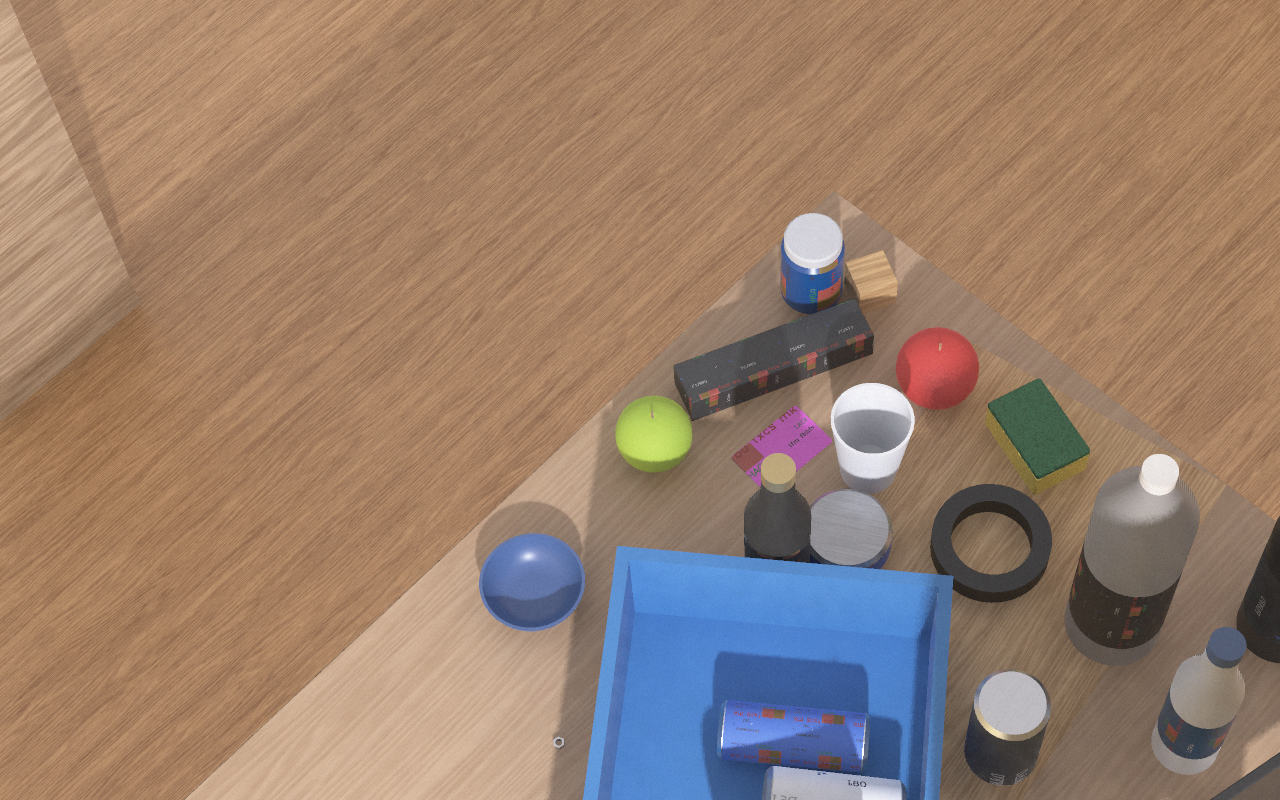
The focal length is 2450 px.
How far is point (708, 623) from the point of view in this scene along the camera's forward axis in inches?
89.92

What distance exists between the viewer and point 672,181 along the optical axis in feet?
11.28

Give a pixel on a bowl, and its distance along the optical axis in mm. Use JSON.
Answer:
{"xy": [532, 582], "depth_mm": 2311}

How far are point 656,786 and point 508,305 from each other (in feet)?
4.12

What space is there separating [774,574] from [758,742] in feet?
0.49

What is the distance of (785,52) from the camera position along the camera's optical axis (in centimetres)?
353.6

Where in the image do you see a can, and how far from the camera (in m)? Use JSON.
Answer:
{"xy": [850, 530], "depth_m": 2.288}

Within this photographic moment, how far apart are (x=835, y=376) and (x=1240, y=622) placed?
453 millimetres

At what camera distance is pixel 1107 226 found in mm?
3373

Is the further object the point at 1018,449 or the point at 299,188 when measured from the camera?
the point at 299,188

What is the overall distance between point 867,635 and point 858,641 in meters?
0.01

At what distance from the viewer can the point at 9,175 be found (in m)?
2.98

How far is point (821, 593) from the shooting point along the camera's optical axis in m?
2.21

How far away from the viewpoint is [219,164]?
137.22 inches

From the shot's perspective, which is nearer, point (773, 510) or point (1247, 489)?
point (773, 510)

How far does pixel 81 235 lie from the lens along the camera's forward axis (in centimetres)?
317.2

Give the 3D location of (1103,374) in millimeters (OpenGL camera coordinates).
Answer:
(617, 34, -3264)

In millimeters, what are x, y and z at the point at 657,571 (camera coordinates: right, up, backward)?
(16, -154, -2205)

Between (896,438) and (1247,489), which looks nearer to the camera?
(896,438)
